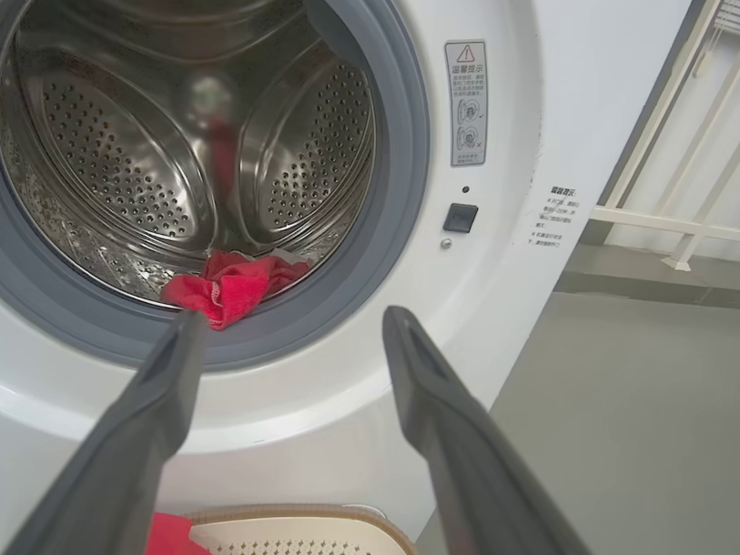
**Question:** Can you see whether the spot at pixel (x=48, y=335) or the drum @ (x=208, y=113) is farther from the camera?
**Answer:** The drum @ (x=208, y=113).

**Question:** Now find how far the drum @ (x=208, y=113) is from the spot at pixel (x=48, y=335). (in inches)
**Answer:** 15.3in.

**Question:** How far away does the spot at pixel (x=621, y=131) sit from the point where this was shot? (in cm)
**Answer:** 31.8cm.

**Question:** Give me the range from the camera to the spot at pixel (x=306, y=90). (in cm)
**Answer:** 58.2cm.

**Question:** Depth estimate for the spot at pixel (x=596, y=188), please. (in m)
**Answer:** 0.338m.

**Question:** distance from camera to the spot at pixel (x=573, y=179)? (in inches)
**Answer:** 12.9in.

